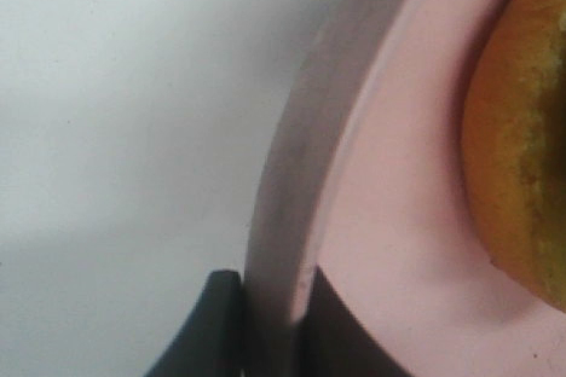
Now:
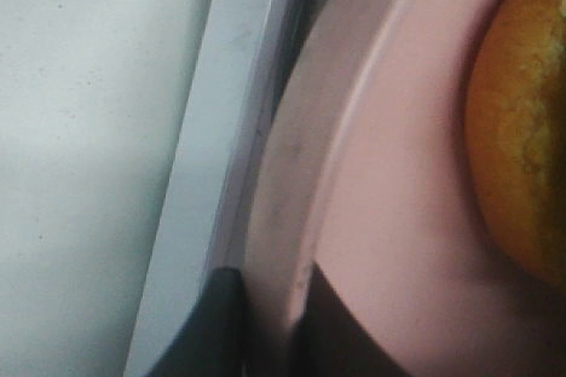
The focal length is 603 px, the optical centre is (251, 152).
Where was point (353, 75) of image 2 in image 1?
moved
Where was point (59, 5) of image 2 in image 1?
out of view
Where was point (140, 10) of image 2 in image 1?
out of view
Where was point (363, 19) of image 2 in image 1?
moved
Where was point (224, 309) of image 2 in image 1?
on the gripper
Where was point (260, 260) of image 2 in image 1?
moved
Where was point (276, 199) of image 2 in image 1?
moved
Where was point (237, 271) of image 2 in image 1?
on the gripper
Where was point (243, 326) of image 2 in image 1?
on the gripper
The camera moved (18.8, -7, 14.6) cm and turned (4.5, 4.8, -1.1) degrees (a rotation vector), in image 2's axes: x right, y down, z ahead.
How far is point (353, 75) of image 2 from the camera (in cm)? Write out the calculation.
Same point in image 1: it moved, so can't triangulate
Depth by eye ≈ 8.7 cm
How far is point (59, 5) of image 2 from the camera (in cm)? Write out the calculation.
Same point in image 1: out of view, so can't triangulate
Depth by eye ≈ 17.1 cm
